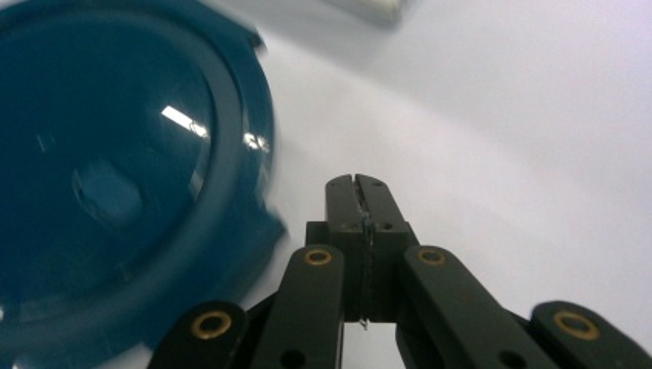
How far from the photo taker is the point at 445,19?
215 mm

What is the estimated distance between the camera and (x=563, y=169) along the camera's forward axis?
178mm

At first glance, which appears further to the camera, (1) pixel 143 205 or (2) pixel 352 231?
(1) pixel 143 205

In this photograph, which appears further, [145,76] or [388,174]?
[388,174]

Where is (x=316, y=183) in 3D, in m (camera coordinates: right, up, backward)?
(-0.005, 0.000, -0.178)

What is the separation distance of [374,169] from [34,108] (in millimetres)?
142

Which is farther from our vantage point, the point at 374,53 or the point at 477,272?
the point at 374,53

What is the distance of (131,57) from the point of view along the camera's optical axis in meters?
0.11

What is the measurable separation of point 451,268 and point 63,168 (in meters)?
0.12

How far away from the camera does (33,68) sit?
109mm

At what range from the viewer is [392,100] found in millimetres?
195

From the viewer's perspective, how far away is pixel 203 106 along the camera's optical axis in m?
0.11

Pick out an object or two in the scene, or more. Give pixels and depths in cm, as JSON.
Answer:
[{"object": "blue lid", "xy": [116, 185], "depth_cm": 10.5}]

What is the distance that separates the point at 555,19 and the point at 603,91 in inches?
2.26

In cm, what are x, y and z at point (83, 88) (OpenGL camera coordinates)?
(-8.0, 3.2, -11.0)

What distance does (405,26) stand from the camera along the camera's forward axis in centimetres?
21.3

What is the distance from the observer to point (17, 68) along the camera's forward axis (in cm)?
11.0

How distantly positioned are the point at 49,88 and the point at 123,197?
45 mm
